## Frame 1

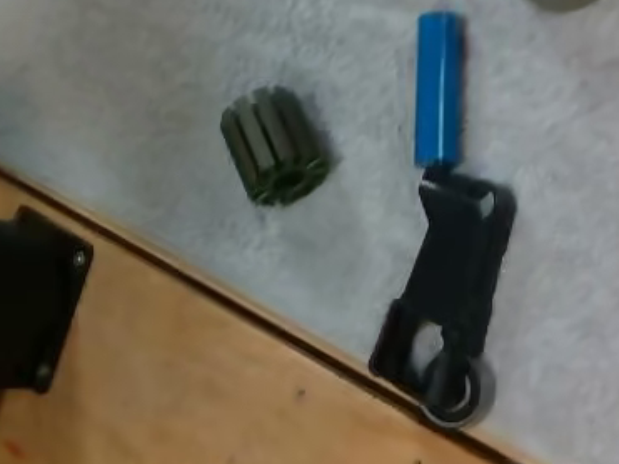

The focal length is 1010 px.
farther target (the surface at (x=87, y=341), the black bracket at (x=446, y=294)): surface at (x=87, y=341)
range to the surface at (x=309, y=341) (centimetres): 47
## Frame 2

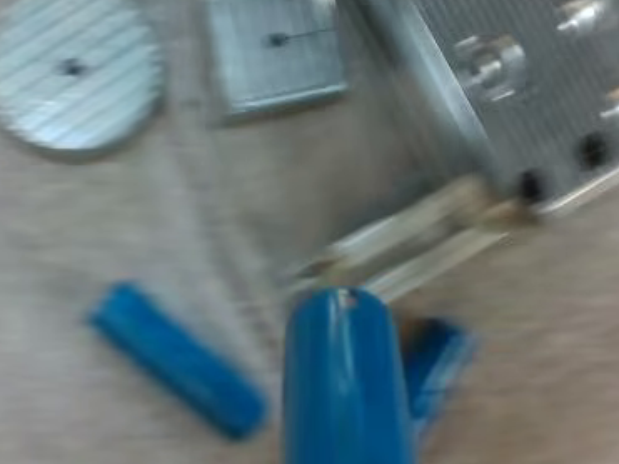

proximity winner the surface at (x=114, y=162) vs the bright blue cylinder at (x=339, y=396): bright blue cylinder at (x=339, y=396)
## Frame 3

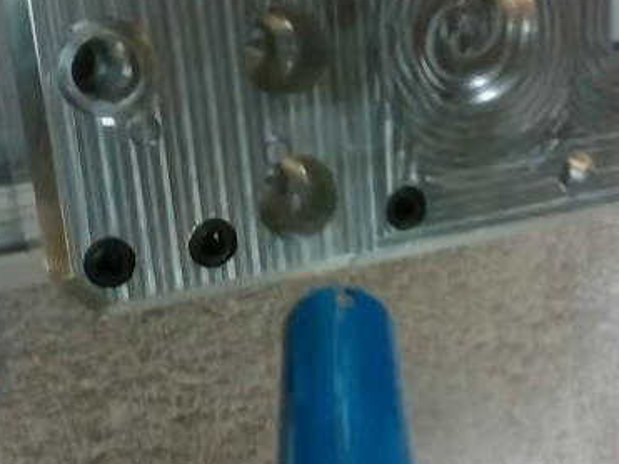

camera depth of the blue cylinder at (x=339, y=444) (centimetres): 11
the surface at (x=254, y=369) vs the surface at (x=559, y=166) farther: surface at (x=254, y=369)
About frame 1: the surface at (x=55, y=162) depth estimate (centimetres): 61
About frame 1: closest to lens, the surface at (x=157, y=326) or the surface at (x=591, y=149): surface at (x=591, y=149)
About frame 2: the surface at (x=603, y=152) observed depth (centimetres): 30
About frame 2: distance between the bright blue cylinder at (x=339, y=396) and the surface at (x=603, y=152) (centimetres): 20
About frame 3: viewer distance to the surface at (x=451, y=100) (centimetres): 23
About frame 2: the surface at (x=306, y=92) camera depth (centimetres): 32
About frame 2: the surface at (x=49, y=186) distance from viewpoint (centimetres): 33
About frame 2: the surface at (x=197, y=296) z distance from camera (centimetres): 33
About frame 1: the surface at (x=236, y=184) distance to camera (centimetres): 51
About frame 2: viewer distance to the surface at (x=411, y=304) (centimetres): 35
